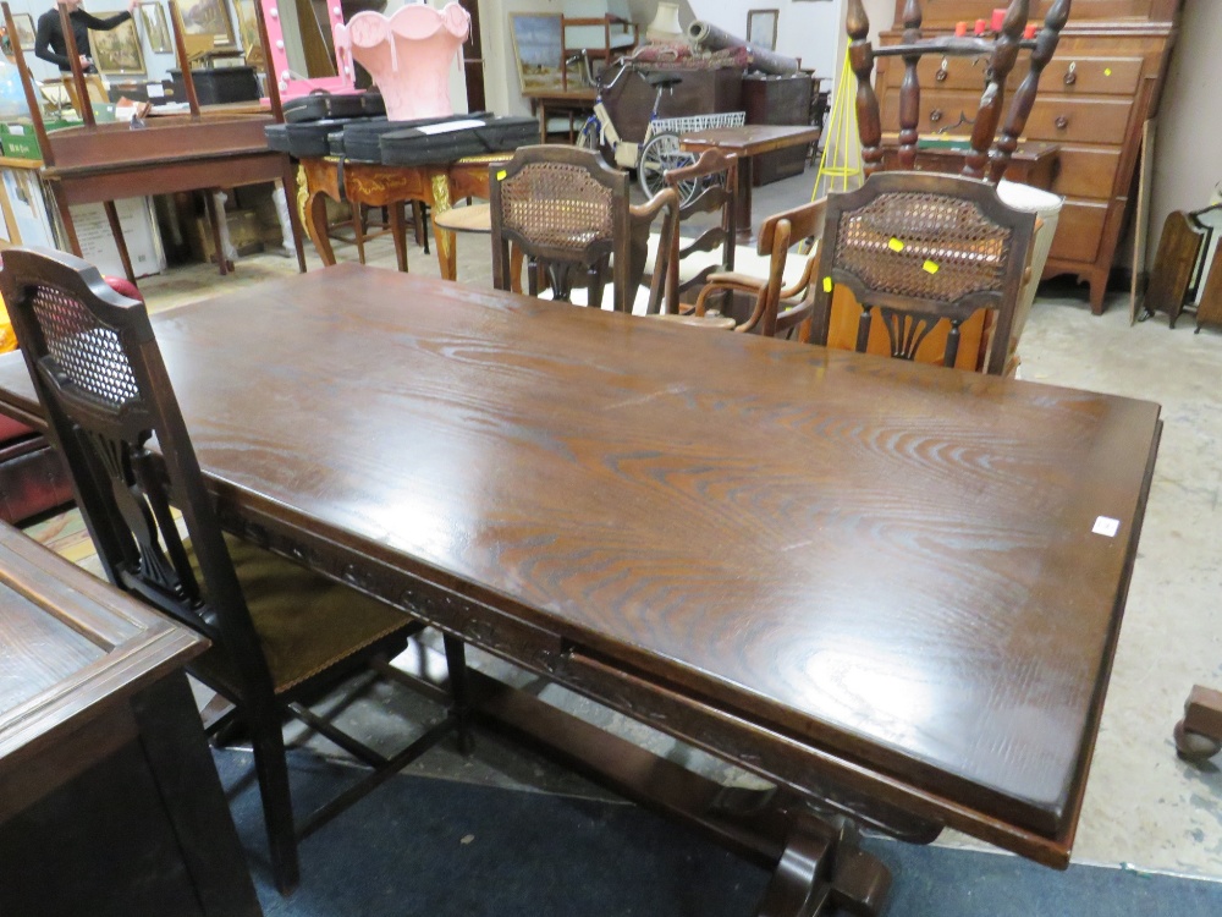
Tell me how wide the chair with caned panel at (921,263) is. (Unit: metres)
0.49 m
Estimate how far from the lens the chair with caned panel at (921,263) is. (Unit: metres)
2.71 m
